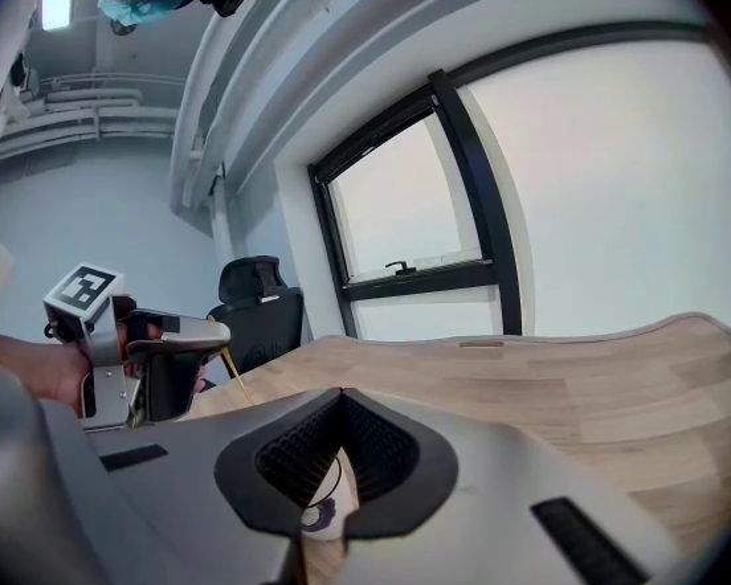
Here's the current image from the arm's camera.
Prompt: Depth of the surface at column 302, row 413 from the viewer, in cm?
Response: approx. 7.8 centimeters

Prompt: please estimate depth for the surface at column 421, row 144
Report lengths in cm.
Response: approx. 78.4 centimeters

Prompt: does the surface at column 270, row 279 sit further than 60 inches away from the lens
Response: no

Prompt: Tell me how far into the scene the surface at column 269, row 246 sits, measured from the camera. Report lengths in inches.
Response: approx. 45.6 inches

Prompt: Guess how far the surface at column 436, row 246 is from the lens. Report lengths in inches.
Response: approx. 34.9 inches

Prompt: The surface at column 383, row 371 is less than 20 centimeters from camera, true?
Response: no

